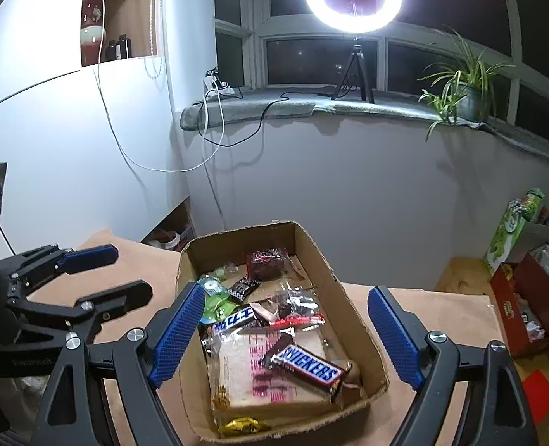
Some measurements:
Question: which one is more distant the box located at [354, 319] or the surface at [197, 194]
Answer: The surface at [197, 194], by depth.

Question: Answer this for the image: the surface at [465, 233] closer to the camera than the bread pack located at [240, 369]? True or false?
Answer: false

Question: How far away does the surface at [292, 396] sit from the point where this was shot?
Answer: 16.8 centimeters.

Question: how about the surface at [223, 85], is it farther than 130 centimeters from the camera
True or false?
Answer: false

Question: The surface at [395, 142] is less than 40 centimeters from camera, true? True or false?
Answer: false

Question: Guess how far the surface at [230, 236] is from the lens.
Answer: It's about 33.4 centimeters away.

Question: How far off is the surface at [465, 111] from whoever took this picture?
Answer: Roughly 42.6 centimeters.

